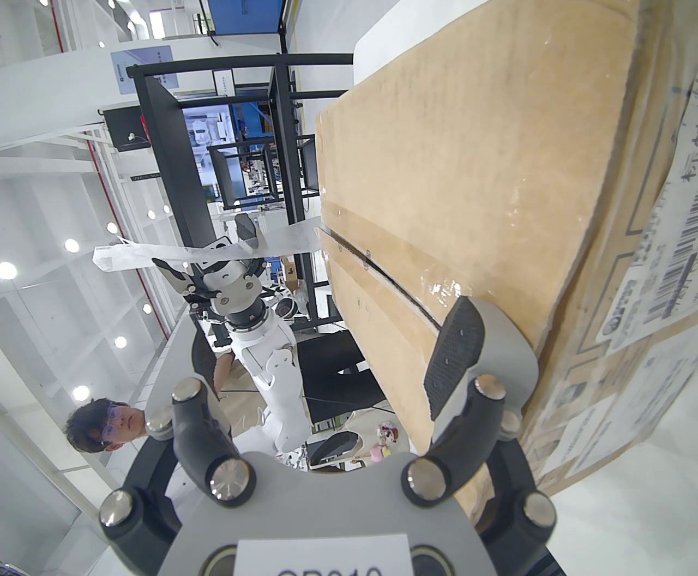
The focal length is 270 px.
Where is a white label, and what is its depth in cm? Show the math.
Location: (367, 555)
Opposite edges: (236, 555), (410, 555)
Apparent size = 410 - 236 = 174 px
Physical size ≈ 3.3 cm
Distance from the camera = focal length * physical size / apparent size = 270 * 3.3 / 174 = 5.1 cm
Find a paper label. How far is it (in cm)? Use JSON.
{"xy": [578, 432], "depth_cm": 11.1}
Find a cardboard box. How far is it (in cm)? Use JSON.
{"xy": [546, 113], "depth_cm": 6.2}
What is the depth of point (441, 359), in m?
0.093
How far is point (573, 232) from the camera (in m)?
0.061
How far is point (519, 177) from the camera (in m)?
0.073
